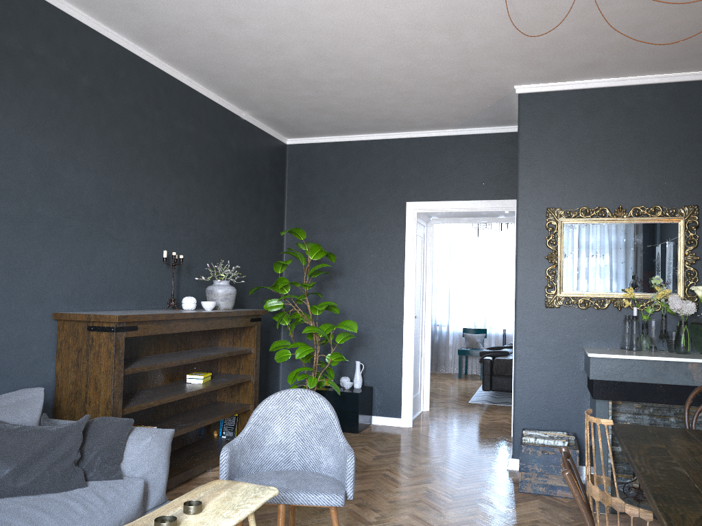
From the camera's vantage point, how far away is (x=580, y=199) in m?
4.65

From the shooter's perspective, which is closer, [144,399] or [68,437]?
[68,437]

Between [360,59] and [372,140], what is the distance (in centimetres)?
203

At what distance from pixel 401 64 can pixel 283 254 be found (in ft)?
9.19

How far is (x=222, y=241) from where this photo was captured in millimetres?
5378

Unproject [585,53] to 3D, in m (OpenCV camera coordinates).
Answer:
(1.60, -1.49, 4.14)

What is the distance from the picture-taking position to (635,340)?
4.30 metres

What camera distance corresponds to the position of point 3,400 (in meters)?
2.93

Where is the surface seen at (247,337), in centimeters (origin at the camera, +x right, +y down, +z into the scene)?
(-88, 56, 517)

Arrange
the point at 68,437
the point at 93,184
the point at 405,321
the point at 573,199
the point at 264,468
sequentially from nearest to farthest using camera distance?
the point at 68,437
the point at 264,468
the point at 93,184
the point at 573,199
the point at 405,321

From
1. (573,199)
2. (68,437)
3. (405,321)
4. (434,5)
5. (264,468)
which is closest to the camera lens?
(68,437)

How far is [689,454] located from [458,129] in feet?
14.0

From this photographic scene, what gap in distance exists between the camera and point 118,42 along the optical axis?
4038 millimetres

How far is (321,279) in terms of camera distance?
6480mm

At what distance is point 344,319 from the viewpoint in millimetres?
6383

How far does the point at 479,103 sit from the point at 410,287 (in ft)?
6.28

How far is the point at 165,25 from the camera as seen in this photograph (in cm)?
387

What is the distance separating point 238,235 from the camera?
5651 millimetres

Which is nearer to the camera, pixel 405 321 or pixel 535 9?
pixel 535 9

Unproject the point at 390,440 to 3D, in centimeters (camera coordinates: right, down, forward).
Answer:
(36, 153, 555)

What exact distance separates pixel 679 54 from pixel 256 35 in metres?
2.85

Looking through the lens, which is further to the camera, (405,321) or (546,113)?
(405,321)

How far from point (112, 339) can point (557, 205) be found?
3326 millimetres
